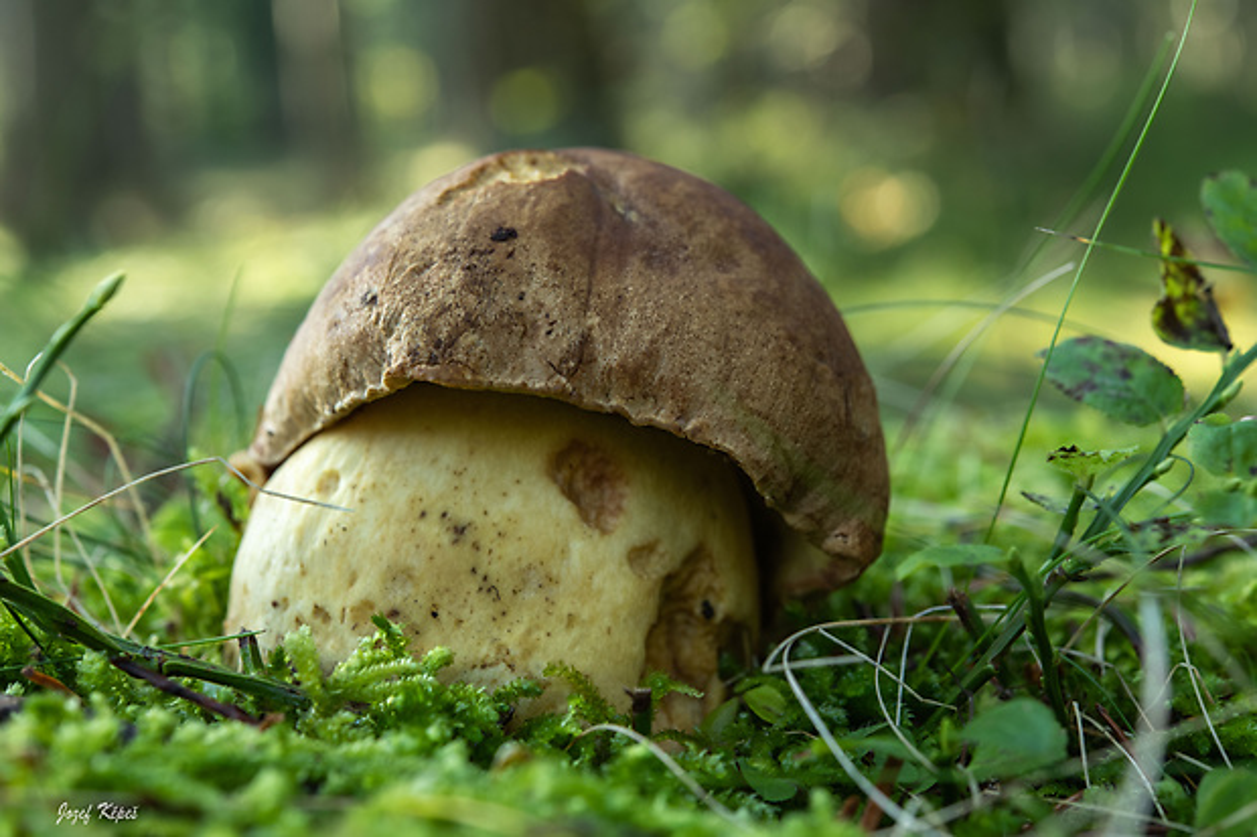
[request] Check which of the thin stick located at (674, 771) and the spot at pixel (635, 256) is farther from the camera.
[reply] the spot at pixel (635, 256)
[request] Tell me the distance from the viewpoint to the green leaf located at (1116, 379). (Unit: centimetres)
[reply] 19.1 centimetres
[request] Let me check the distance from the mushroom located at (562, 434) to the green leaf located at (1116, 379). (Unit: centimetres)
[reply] 7.9 centimetres
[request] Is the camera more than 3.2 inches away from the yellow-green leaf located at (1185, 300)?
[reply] yes
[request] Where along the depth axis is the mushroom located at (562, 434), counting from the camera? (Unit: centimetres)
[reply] 20.4 centimetres
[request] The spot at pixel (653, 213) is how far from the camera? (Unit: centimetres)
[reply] 20.4 centimetres
